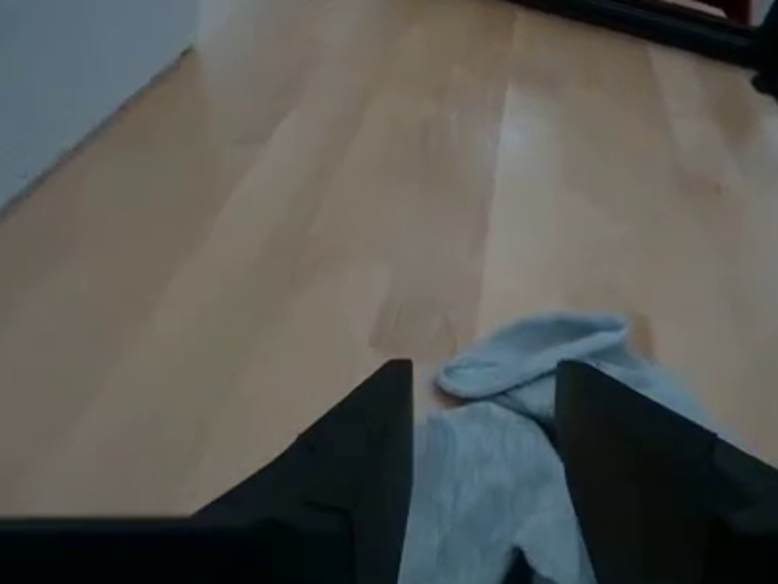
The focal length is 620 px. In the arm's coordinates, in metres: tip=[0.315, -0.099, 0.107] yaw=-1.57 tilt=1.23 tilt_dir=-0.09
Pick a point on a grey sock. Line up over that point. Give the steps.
Grey sock: pixel (494, 462)
Where the gripper would land: below the image
Gap right in the image ≈ 0.033 m
Gap up in the image ≈ 0.047 m
Image right, in the arm's axes = (cos(yaw), sin(yaw)) = (cos(-1.57), sin(-1.57)) = (0.001, -1.000)
Image up, in the arm's axes = (-sin(yaw), cos(yaw)) = (1.000, 0.001)
Move = gap right × image right + gap up × image up = 0.033 × (0.001, -1.000) + 0.047 × (1.000, 0.001) = (0.047, -0.033) m
Goal = tip + move = (0.315, -0.099) + (0.047, -0.033) = (0.362, -0.132) m
Length of the move = √(0.047² + (-0.033)²) = 0.057 m
Already lined up (within 0.02 m)? 0.057 ≥ 0.02, so no
